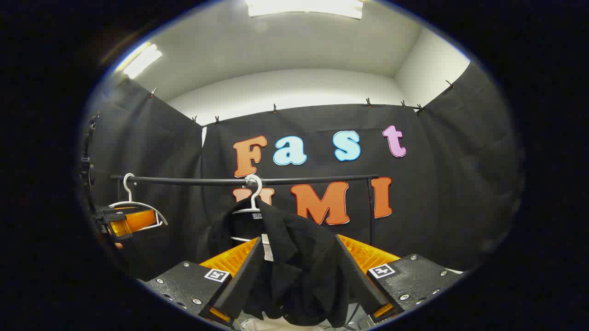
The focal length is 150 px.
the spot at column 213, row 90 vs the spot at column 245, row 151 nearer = The spot at column 245, row 151
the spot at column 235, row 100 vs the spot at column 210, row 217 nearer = The spot at column 210, row 217
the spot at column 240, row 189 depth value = 40.7 inches
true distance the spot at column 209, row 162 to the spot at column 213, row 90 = 67.7 inches
